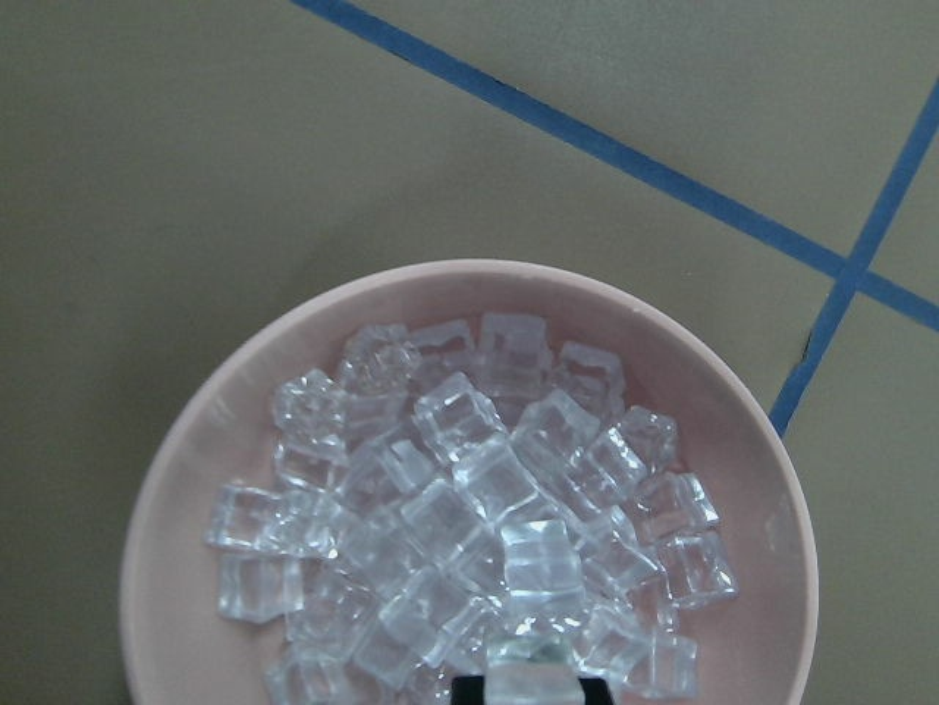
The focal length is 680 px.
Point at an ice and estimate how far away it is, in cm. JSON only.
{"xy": [702, 580], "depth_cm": 24.0}
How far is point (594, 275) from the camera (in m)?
0.288
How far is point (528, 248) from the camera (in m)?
0.285
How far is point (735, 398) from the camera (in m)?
0.196
